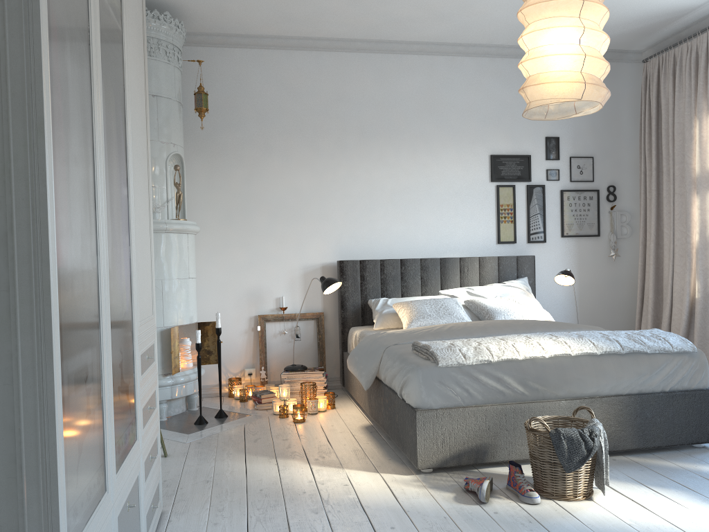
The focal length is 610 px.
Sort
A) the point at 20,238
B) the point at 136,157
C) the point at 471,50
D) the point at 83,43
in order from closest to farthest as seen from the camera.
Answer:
the point at 20,238 → the point at 136,157 → the point at 83,43 → the point at 471,50

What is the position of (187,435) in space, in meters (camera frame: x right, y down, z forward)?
(-1.01, 0.96, 3.73)

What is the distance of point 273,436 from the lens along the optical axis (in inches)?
144

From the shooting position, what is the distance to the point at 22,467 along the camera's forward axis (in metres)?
1.15

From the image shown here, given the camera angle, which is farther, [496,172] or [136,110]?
[496,172]

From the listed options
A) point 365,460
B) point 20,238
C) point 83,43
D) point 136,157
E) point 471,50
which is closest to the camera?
point 20,238

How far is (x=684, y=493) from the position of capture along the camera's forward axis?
2.62 m

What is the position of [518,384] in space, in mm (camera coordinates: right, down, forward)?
(794, 521, 2977)

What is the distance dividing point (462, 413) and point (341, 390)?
6.97 ft

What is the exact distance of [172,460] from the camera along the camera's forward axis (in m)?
3.25

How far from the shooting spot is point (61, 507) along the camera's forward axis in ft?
3.86

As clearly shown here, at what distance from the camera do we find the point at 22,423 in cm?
115

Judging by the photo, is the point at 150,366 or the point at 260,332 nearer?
the point at 150,366

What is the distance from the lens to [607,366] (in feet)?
10.0

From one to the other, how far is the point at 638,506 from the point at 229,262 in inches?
133

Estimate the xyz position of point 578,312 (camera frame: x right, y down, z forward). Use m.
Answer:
(1.99, 0.31, 5.44)

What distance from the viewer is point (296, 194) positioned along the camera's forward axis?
16.3 feet

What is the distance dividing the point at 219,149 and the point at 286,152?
1.72 ft

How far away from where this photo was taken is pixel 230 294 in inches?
192

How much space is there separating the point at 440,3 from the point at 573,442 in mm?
3161

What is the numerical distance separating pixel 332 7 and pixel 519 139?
199 cm

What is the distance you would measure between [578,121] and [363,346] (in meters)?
3.01
